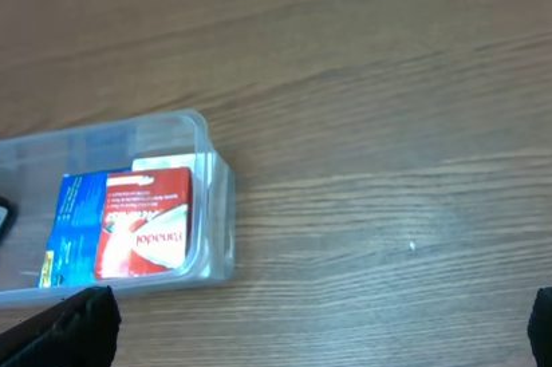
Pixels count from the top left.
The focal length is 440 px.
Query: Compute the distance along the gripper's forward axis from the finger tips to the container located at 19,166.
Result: About 11.5 in.
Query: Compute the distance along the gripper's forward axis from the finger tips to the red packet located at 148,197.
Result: About 9.2 in.
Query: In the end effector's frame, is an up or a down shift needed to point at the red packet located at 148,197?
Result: The gripper should go down.
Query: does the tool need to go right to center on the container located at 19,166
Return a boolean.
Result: false
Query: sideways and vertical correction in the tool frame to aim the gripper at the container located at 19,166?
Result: You'd move 11.2 in to the left and 4.3 in down.
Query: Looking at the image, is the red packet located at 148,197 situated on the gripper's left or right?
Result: That's left.
